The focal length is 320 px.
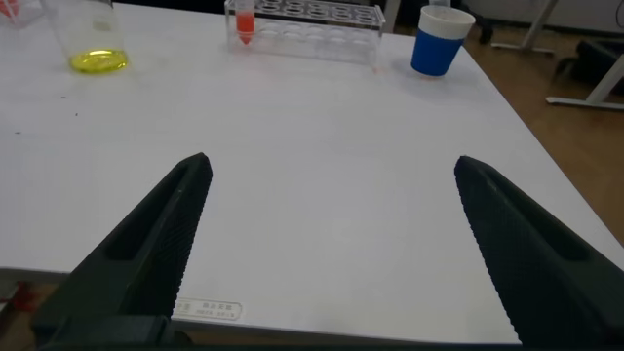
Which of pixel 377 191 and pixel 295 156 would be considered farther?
pixel 295 156

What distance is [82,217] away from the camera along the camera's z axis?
0.258 metres

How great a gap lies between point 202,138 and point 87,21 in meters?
0.218

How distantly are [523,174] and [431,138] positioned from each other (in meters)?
0.107

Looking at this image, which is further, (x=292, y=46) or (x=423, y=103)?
(x=292, y=46)

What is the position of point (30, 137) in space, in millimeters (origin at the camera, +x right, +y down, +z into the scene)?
(-285, -42, 320)

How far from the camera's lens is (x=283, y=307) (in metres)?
0.222

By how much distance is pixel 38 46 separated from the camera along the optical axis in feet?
1.511

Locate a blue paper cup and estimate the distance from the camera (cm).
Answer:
[441,41], 45.3 cm

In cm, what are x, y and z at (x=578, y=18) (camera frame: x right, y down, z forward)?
(266.0, -159.3, 310.2)

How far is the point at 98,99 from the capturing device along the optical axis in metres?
0.379

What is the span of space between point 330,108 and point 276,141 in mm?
101

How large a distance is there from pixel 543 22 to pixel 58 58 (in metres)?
3.185

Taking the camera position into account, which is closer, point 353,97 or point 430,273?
point 430,273

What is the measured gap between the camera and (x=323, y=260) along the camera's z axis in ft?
0.824

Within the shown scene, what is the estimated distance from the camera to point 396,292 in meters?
0.239

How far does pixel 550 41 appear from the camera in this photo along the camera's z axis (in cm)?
289.6

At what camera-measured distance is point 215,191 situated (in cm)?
29.2

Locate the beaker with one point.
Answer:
(95, 36)
